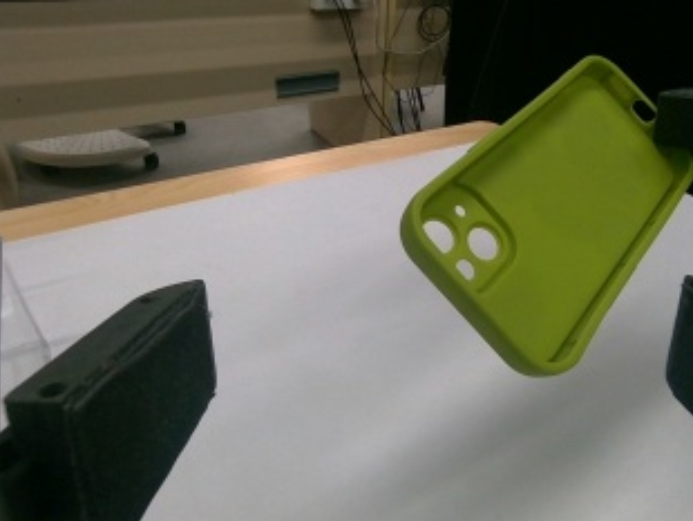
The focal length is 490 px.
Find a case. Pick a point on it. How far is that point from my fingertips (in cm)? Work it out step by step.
Where the fingertips would meet: pixel (431, 299), depth ≈ 11.4 cm
Case: pixel (542, 211), depth ≈ 18.6 cm
Forward = object depth − fingertip depth = 18.6 − 11.4 = 7.2 cm
Right of the fingertips ≈ 4.9 cm
Down from the fingertips ≈ -2.9 cm
Total distance = √(forward² + right² + down²) = √(7.2² + 4.9² + (-2.9)²) = 9.2 cm
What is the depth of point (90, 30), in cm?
113.7
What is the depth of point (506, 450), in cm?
24.3
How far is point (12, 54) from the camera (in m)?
1.09
